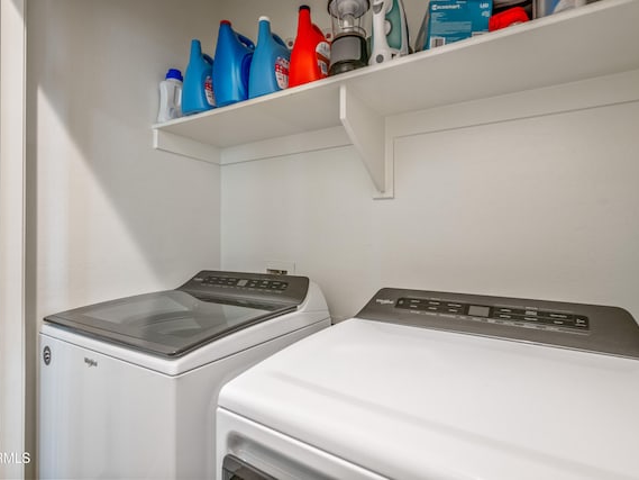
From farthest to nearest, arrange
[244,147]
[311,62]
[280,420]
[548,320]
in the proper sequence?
[244,147], [311,62], [548,320], [280,420]

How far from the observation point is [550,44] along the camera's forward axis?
2.98 feet

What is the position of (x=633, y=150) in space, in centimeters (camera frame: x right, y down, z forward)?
(97, -28, 105)

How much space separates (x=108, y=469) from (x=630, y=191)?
5.78ft

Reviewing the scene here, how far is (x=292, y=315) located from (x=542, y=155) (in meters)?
1.04

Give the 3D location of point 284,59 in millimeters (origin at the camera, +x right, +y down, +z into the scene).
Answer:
(-144, -738, 1343)

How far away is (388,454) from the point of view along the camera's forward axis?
0.49 meters

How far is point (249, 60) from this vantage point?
1.42 meters

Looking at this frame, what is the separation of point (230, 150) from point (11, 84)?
968 mm

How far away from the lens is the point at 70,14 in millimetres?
1272

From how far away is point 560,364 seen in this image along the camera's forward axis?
76 centimetres

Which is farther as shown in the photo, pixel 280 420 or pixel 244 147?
pixel 244 147

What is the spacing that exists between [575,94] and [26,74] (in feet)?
6.21

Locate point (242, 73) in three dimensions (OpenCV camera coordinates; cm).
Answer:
(-33, -70, 138)

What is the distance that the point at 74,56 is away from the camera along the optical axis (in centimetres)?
129

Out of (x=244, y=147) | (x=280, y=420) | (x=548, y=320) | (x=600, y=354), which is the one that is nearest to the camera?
(x=280, y=420)

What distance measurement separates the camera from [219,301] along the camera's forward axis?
1.38 metres

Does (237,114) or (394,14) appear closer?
(394,14)

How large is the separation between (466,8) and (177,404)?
135cm

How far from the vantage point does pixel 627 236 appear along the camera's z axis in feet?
3.47

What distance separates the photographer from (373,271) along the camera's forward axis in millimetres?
1472

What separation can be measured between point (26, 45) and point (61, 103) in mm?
200
